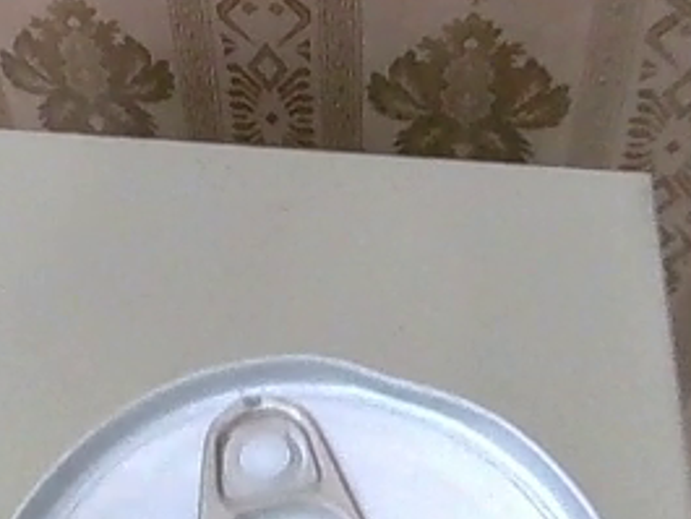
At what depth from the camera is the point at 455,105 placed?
0.36 m

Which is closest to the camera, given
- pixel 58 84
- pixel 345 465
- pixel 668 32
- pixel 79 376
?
pixel 345 465

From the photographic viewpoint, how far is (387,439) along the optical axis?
131 mm

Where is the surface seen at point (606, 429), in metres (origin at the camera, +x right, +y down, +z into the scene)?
(0.049, 0.032, 0.205)

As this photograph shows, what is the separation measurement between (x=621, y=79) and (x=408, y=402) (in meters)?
0.24

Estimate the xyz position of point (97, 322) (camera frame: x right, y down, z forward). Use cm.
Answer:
(-5.5, 1.4, 22.2)

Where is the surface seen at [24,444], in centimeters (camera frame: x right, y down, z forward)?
(-6.4, 3.7, 20.2)

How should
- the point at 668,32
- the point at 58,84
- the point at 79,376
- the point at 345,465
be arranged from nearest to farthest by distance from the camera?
the point at 345,465, the point at 79,376, the point at 668,32, the point at 58,84

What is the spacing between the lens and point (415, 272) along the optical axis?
9.09 inches

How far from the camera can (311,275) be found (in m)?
0.23

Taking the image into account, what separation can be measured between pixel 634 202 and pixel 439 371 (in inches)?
2.69

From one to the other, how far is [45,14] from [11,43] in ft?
0.07

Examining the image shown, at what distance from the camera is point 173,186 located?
25.0 cm

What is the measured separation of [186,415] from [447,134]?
0.25 meters

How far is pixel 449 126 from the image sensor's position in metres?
0.37

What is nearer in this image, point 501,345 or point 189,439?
point 189,439

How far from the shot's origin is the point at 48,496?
0.13 meters

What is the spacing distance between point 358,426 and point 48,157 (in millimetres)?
155

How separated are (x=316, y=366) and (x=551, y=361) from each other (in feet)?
0.29

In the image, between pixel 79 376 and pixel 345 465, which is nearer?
pixel 345 465

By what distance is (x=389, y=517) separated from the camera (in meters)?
0.12

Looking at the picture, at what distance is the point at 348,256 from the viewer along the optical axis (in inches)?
9.23

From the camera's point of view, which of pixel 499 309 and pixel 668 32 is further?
pixel 668 32
